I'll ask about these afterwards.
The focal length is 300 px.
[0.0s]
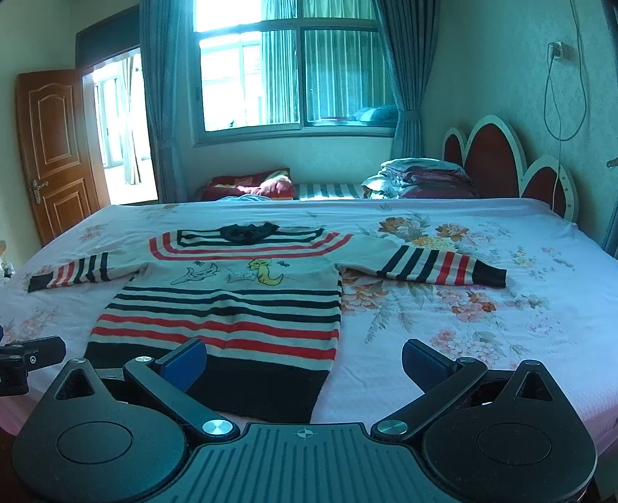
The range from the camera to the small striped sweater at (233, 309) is 478 mm.
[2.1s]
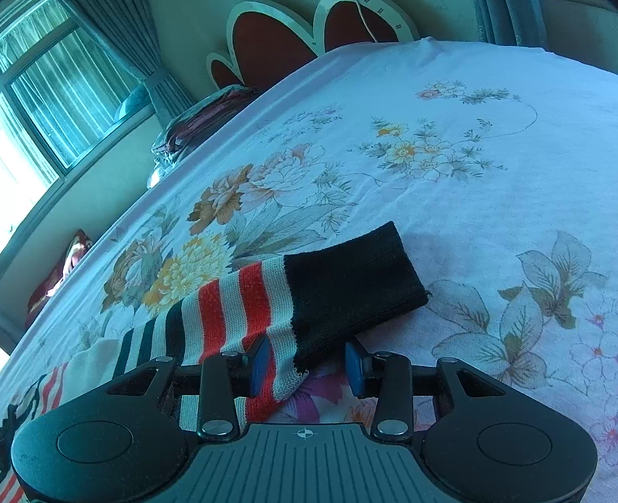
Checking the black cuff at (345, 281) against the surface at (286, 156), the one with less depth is the black cuff at (345, 281).
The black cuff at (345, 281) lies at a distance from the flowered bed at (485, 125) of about 215 mm.
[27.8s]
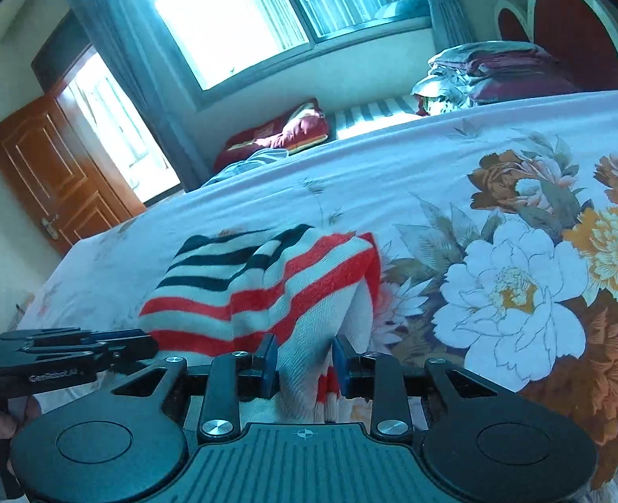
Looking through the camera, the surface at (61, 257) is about 1785 mm away.
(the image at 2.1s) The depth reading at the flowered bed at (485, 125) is 234 mm.
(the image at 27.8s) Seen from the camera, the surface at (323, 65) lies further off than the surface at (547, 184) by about 1323 mm.
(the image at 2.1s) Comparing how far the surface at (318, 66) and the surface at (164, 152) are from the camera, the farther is the surface at (164, 152).
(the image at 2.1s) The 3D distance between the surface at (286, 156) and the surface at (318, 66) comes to 350 mm.
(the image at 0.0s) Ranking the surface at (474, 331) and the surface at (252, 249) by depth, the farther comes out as the surface at (252, 249).
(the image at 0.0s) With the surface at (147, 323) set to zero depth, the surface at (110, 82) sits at 2790 mm.
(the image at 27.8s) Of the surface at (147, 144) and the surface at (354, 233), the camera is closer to the surface at (354, 233).
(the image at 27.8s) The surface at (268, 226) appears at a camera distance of 375 mm.
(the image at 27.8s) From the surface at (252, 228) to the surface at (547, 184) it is 359 mm.
